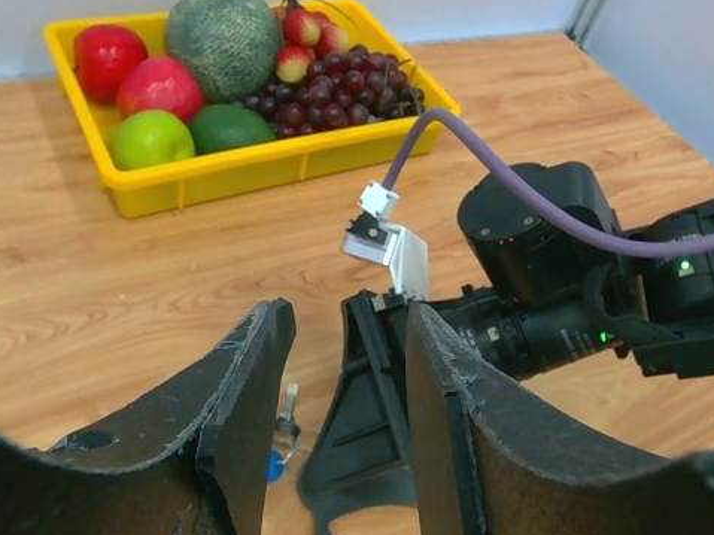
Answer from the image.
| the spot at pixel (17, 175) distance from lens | 57.4 cm |
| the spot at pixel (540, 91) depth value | 86.2 cm |
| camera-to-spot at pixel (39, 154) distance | 59.7 cm |
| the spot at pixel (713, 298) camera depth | 29.9 cm |
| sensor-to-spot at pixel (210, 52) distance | 61.1 cm |
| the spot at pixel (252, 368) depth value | 10.3 cm |
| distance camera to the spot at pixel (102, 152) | 52.6 cm |
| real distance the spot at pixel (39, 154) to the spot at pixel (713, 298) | 56.4 cm |
